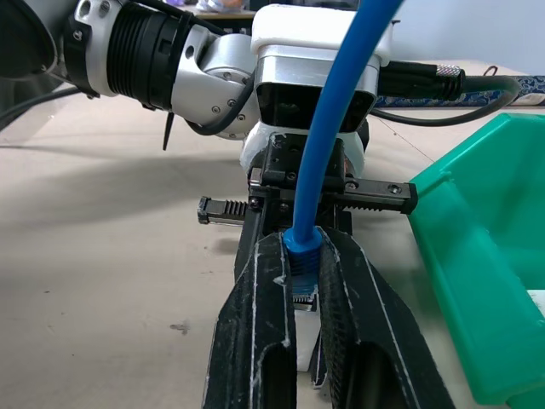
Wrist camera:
1. How far does the point at column 59, row 197 lie from the point of view of this shot? In inches, please. Roughly is fine. Return JSON.
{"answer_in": 9}
2. How far does the point at column 85, row 323 lie from the point of view of this shot? In inches, please. Roughly is fine. Return JSON.
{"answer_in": 6}
3. How far does the point at column 25, row 354 lie from the point of view of this shot? In inches, please. Roughly is fine. Return JSON.
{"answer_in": 6}
